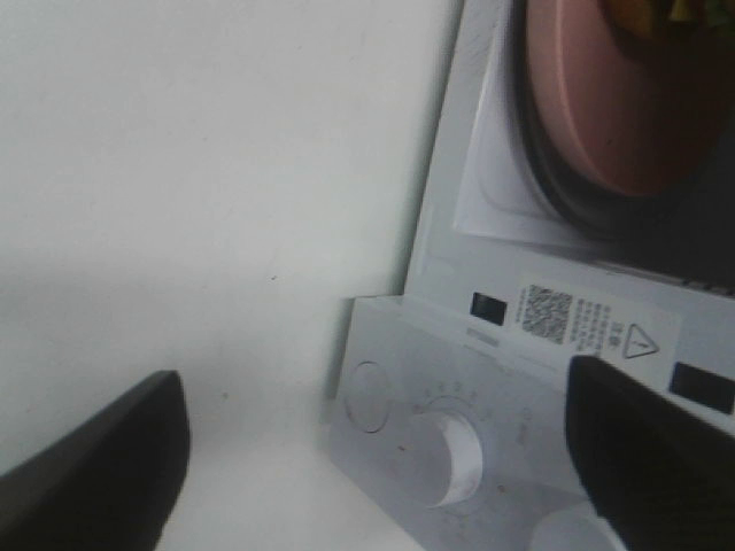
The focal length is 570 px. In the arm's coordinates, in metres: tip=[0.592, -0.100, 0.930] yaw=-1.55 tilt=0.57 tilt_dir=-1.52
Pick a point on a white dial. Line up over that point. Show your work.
White dial: pixel (450, 459)
Spot straight below the gripper: (147, 211)
Offset right in the picture ≈ 0.077 m
Offset up in the picture ≈ -0.085 m
Picture right, in the arm's axes = (cos(yaw), sin(yaw)) = (cos(-1.55), sin(-1.55)) = (0.021, -1.000)
Picture up, in the arm's axes = (-sin(yaw), cos(yaw)) = (1.000, 0.021)
Move = offset right · picture right + offset up · picture up = 0.077 · (0.021, -1.000) + (-0.085) · (1.000, 0.021) = (-0.083, -0.079) m
Goal = tip + move = (0.592, -0.100) + (-0.083, -0.079) = (0.509, -0.179) m
Distance to move = √((-0.083)² + (-0.079)²) = 0.115 m
Lined up already (within 0.02 m)? 0.115 ≥ 0.02, so no
